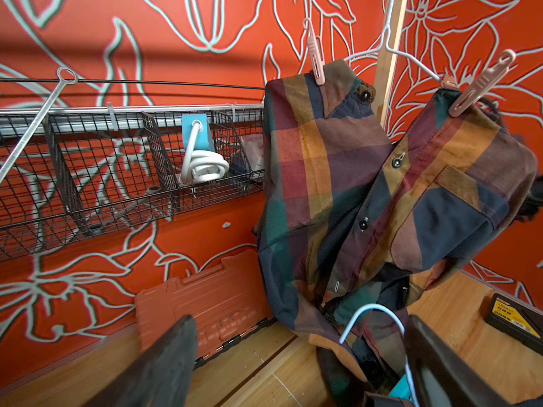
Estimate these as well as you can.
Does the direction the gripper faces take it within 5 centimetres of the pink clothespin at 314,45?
No

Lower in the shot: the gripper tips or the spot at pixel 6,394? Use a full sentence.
The spot at pixel 6,394 is lower in the shot.

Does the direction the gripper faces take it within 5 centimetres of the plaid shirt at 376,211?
No

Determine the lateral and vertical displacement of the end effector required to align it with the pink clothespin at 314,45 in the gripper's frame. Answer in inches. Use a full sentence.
To center the pink clothespin at 314,45 on the tool axis, the gripper moves 0.7 inches right and 4.7 inches up.

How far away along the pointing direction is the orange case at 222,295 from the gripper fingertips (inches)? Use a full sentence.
In the gripper's forward direction, the gap from the tips to the orange case at 222,295 measures 10.9 inches.

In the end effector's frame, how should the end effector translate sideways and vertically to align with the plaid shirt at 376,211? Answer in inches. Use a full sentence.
Aligning the claw with the plaid shirt at 376,211 in gripper coordinates takes 3.9 inches right and 2.5 inches down.

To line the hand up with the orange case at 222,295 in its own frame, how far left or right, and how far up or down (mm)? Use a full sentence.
The alignment correction needed for the orange case at 222,295 in the tool frame is 167 millimetres left and 301 millimetres down.

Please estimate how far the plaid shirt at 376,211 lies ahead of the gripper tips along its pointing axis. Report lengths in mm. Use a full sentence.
The gripper's remaining advance to be level with the plaid shirt at 376,211 is 201 millimetres.

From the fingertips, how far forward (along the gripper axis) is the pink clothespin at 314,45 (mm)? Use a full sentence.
The forward offset of the pink clothespin at 314,45 from the gripper's fingertips along the gripper's pointing direction is 302 millimetres.

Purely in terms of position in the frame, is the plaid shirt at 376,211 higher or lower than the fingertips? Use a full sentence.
In the frame, the plaid shirt at 376,211 appears higher than the fingertips.

